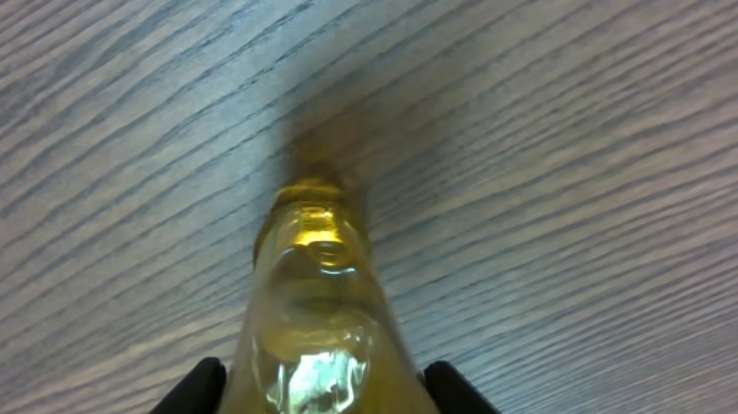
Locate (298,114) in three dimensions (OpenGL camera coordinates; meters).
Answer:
(-0.028, 0.036, -0.180)

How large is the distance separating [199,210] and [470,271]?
11.9 centimetres

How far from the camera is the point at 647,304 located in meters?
0.215

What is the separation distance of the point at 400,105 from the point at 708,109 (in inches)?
4.82

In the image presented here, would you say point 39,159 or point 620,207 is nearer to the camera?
point 39,159

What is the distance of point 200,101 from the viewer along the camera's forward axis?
6.91 inches

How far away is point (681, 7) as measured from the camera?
178 mm

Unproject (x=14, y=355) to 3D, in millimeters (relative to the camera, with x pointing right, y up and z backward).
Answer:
(-166, -70, -202)

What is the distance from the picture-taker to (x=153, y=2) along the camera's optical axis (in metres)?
0.164

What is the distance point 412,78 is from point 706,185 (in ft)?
0.433

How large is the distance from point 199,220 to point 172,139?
0.115 ft

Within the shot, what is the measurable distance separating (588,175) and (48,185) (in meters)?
0.222

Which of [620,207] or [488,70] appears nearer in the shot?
[488,70]

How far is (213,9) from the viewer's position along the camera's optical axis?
166 mm

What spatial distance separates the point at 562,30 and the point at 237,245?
0.505ft

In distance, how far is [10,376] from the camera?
0.205 m

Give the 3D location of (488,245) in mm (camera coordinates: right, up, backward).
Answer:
(51, -17, -201)

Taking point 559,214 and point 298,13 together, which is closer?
point 298,13

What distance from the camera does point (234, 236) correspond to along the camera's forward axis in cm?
19.2

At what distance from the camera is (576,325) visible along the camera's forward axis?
0.710 feet

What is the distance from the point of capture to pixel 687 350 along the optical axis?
0.224 metres
